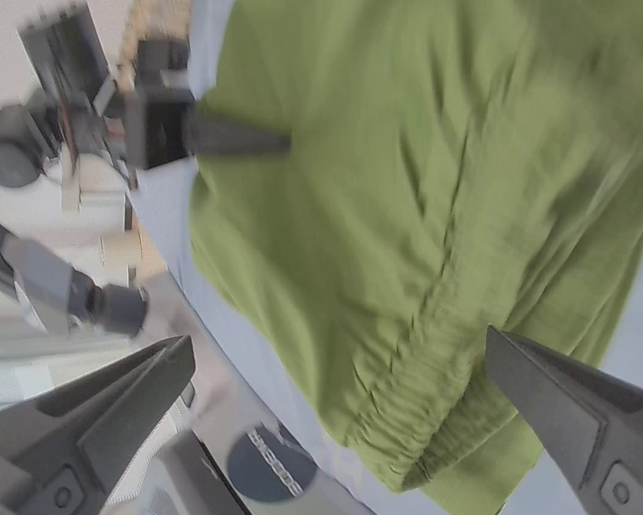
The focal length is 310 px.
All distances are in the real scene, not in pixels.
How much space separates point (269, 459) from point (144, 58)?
33.8 cm

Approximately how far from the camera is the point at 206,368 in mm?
370

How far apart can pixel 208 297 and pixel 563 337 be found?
35.0 centimetres

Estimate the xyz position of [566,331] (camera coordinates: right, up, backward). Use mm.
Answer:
(92, -33, -102)

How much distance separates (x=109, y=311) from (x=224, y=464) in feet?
0.94

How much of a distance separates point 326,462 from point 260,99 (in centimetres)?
28.2

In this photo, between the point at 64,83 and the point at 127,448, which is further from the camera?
the point at 64,83

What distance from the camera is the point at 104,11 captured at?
1741 mm

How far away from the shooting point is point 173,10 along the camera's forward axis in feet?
1.05

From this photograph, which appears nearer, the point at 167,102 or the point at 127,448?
the point at 127,448

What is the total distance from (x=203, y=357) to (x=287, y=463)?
0.565 feet

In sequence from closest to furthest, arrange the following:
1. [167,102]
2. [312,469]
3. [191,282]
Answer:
[167,102] → [312,469] → [191,282]

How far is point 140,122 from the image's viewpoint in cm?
15.8

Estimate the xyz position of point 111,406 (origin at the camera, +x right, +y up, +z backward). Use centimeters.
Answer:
(-4.2, -3.2, -5.7)

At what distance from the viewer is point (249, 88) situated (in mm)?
192

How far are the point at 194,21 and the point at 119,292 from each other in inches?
16.25

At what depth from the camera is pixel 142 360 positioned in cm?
7.8

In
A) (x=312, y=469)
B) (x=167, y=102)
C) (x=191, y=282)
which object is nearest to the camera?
(x=167, y=102)

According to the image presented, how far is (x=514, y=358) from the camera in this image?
3.05 inches

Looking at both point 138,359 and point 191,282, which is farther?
point 191,282

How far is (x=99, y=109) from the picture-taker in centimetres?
18.5

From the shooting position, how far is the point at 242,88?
19.2 centimetres

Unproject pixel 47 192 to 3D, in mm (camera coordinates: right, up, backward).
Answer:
(-2677, 483, -2458)
